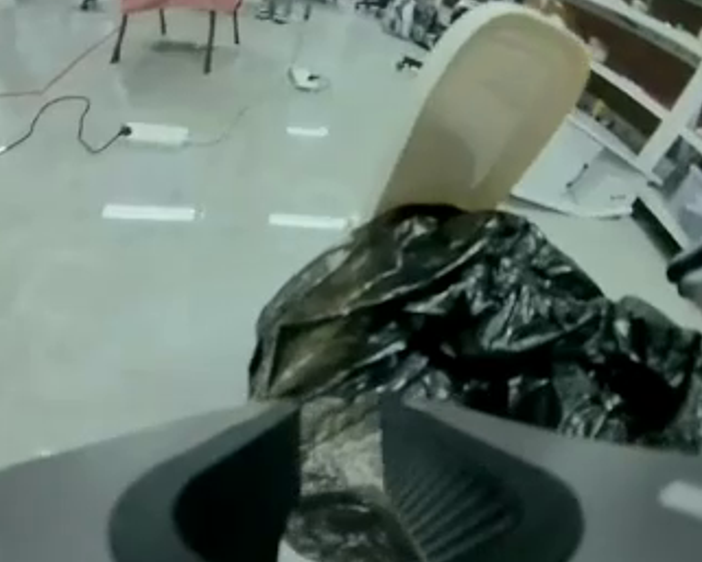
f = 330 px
### between the point at [84, 431] and the point at [611, 125] which is further from camera
The point at [611, 125]

### Find the real distance, not the image one, between the point at [145, 79] and the point at [302, 49].
44.4 inches

### Which is closer to where the photo was taken from, the point at [302, 49] or the point at [145, 79]?
The point at [145, 79]

### Camera-wise, the point at [578, 14] or the point at [176, 250], which is closer?
The point at [176, 250]

### Tell me the distance between the camera and the point at [202, 370].
23.2 inches

### Calculate the distance from the point at [578, 14] to the point at [84, 431].
150.2 inches

